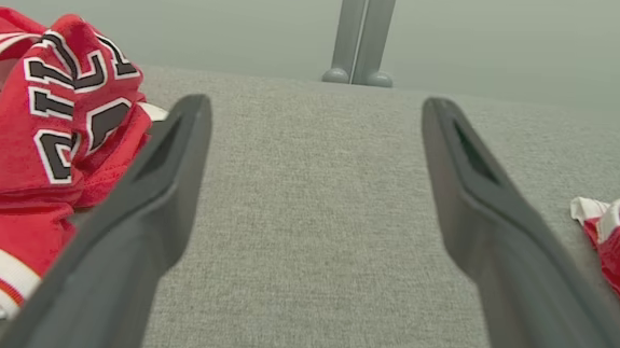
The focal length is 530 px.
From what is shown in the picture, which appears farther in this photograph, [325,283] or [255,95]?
[255,95]

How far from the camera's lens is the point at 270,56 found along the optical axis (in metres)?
0.749

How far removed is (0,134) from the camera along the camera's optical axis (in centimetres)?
22.5

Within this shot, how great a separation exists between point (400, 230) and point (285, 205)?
2.62 inches

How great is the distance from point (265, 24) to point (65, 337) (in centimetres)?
69.5

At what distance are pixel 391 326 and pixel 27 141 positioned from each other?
185mm

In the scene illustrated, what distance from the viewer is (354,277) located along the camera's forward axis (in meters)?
0.276

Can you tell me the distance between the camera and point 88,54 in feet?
0.878

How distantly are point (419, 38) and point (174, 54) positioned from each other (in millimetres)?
357

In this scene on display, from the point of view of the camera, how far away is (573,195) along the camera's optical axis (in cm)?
35.7

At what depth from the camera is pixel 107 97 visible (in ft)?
0.939

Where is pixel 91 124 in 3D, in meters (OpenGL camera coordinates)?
(-0.119, 0.027, -0.282)

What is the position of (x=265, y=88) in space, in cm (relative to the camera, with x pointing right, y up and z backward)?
(-3.7, 7.2, -44.0)

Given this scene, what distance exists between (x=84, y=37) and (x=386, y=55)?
1.834 ft

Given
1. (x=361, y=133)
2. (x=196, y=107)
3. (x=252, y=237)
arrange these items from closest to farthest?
(x=196, y=107) → (x=252, y=237) → (x=361, y=133)

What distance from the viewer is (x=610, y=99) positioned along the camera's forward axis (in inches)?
32.46

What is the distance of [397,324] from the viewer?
0.847 ft

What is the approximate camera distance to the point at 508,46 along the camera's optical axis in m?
0.763

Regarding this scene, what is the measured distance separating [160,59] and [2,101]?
533 millimetres

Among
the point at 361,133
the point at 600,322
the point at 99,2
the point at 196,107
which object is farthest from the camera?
the point at 99,2

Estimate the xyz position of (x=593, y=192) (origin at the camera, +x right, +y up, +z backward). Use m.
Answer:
(0.192, -0.012, -0.366)

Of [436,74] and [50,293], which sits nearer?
[50,293]

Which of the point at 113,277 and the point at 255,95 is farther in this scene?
the point at 255,95
